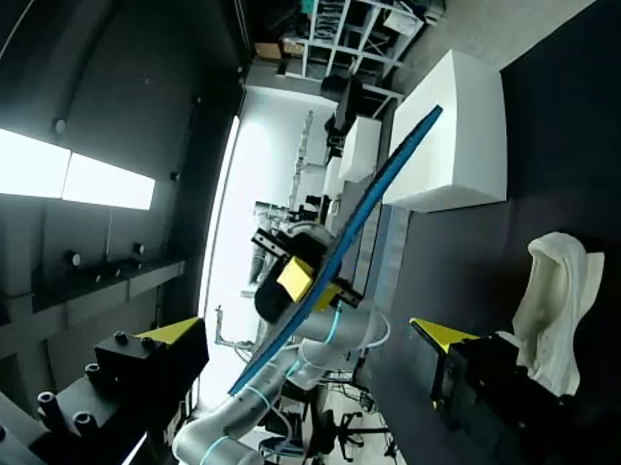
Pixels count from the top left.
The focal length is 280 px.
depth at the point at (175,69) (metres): 3.33
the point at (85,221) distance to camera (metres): 2.32
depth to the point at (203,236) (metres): 4.81
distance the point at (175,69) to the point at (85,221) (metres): 2.58
